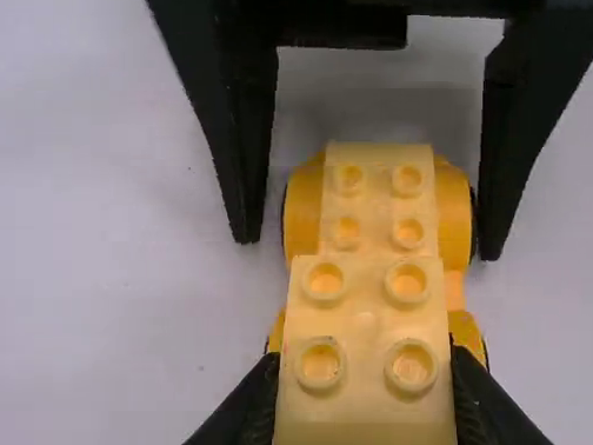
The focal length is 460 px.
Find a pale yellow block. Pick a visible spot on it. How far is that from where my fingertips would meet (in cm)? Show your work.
Where the fingertips would meet: pixel (366, 374), depth ≈ 9.5 cm
Pale yellow block: pixel (366, 397), depth ≈ 8.1 cm
Forward = object depth - fingertip depth = 8.1 - 9.5 = -1.4 cm
Right of the fingertips ≈ 0.0 cm
Down from the fingertips ≈ -0.1 cm
Total distance = √(forward² + right² + down²) = √((-1.4)² + 0.0² + (-0.1)²) = 1.4 cm
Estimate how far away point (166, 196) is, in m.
0.18
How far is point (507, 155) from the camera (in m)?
0.13
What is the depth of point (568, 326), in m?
0.15
